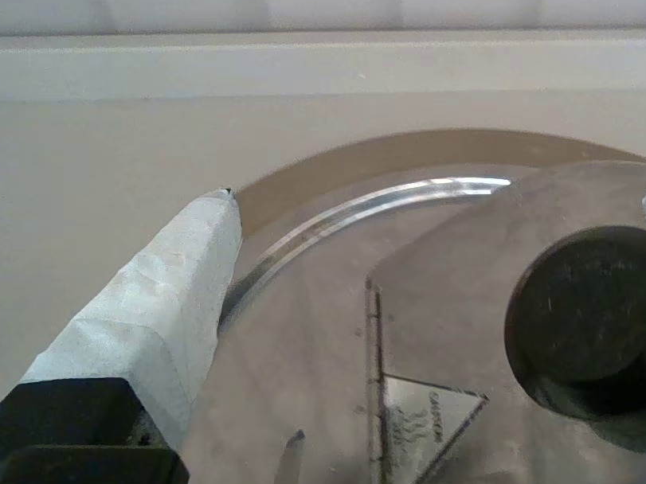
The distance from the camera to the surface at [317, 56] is 27.6 centimeters.
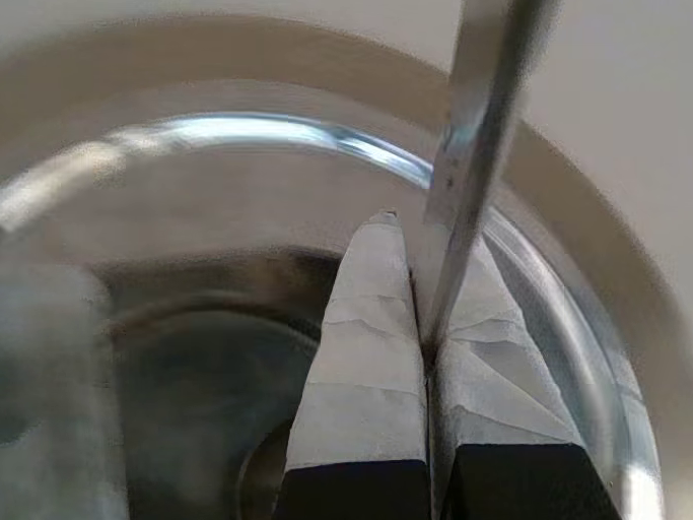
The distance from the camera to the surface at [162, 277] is 21.2 centimeters.
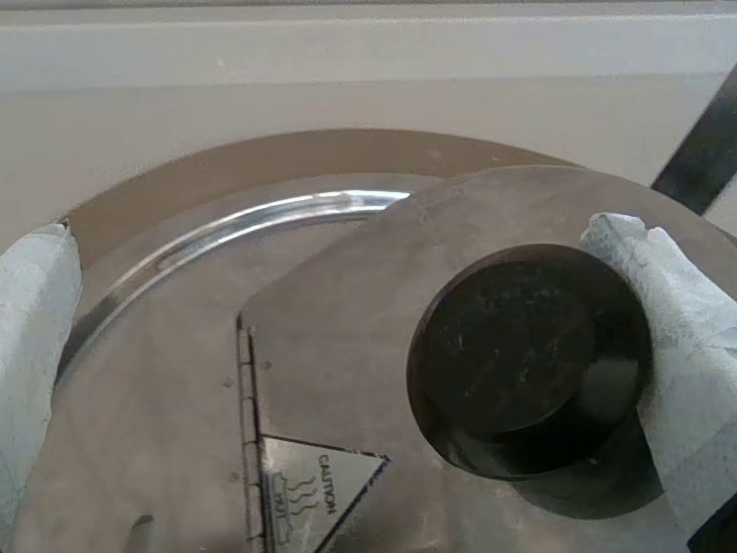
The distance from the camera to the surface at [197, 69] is 25.6 centimeters.
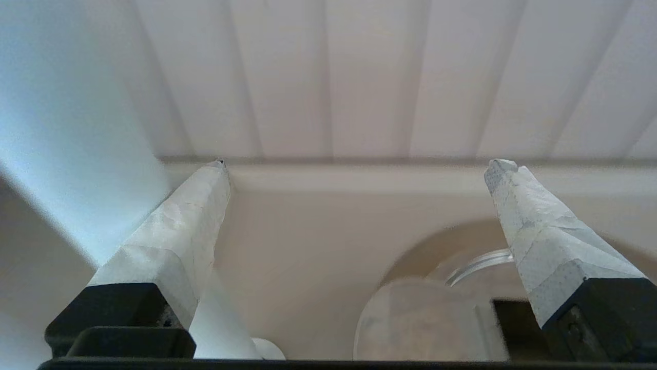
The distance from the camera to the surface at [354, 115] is 35.8 centimeters.
